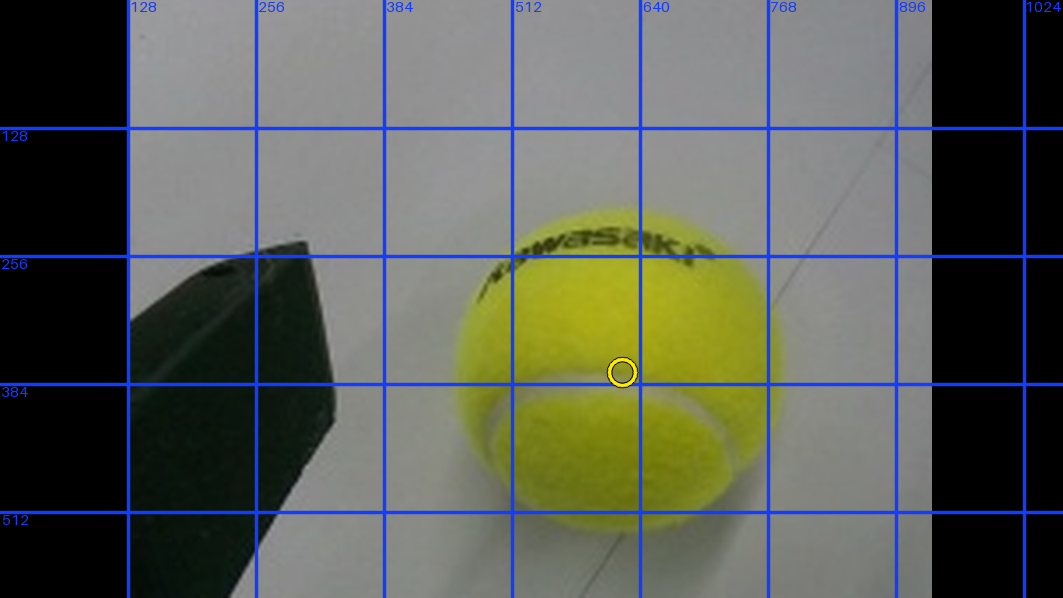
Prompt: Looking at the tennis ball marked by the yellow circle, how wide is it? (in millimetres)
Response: 61 millimeters.

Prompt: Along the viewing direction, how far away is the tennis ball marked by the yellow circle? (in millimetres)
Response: 128 millimeters.

